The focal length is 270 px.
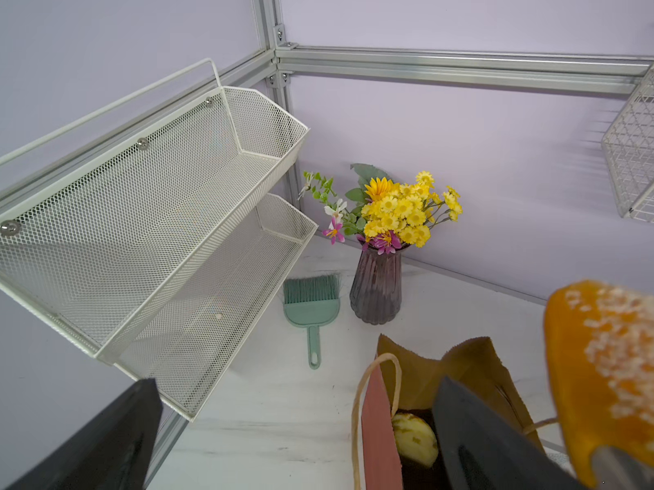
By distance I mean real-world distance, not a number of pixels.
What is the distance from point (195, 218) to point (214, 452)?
355 mm

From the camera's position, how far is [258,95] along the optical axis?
368mm

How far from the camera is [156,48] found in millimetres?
319

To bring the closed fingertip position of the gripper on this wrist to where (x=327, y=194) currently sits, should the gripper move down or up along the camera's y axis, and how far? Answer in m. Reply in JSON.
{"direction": "up", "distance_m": 0.120}

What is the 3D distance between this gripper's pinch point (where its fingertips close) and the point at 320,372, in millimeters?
450

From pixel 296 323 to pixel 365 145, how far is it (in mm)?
368

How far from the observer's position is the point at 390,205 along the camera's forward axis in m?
0.353

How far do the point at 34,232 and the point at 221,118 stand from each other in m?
0.260

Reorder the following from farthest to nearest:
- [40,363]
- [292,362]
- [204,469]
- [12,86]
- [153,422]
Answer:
[292,362]
[204,469]
[40,363]
[12,86]
[153,422]

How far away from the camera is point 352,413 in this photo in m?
0.453

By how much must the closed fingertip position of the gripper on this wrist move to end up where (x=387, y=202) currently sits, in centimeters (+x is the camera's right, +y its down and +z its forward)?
(8.2, -10.0, 26.0)

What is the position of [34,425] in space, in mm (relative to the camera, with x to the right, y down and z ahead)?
(-344, 199, 300)

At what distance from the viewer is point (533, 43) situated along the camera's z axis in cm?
36.3

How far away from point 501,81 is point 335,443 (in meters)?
0.546

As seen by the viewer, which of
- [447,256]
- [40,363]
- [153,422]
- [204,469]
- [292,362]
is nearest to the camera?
[153,422]

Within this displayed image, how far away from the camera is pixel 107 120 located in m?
0.280

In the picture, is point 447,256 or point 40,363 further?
point 447,256

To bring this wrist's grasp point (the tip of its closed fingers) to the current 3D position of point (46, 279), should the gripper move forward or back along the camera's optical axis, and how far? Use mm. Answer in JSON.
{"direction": "forward", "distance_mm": 151}

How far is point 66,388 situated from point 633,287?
87.8 cm

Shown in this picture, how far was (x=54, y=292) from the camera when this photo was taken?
25.5 centimetres

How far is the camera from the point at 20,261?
0.227 m

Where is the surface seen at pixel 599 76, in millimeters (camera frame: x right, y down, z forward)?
(320, -187, 346)

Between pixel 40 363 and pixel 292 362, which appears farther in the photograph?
pixel 292 362

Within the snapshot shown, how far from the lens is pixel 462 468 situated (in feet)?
0.282

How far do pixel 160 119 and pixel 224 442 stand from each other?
1.528ft

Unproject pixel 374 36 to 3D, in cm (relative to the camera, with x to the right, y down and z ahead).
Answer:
(7.2, -30.4, 43.0)

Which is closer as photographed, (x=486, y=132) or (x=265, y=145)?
(x=265, y=145)
